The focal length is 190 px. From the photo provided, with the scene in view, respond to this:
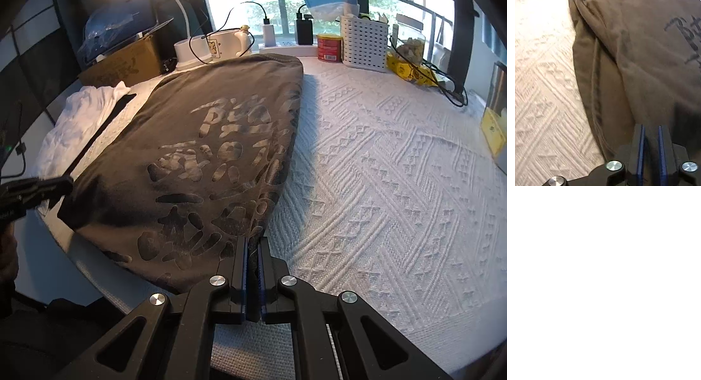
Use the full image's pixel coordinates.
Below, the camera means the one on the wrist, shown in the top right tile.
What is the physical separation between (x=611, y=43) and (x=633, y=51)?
0.03 meters

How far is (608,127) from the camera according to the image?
6.30 inches

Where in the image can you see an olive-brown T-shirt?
(653, 52)

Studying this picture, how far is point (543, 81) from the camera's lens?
193 mm

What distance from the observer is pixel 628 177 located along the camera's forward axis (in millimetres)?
76

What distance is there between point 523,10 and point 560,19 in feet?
0.26

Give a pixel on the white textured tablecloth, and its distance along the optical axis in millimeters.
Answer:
(531, 76), 195 millimeters

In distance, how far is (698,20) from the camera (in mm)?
250

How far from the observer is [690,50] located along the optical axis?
0.21 m

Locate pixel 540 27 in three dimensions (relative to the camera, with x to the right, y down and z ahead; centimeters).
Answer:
(-10.1, -9.0, 24.4)

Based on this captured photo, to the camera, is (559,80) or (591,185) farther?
(559,80)

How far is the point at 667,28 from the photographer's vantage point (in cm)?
22.6

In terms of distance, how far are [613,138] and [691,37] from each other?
17.1cm

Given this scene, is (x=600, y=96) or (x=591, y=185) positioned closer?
(x=591, y=185)

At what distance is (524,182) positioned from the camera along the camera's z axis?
5.28 inches

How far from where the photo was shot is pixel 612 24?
216 millimetres

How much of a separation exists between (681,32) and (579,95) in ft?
0.51

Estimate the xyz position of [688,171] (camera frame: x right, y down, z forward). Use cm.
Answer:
(3.3, 3.5, 7.1)

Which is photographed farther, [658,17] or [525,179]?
[658,17]
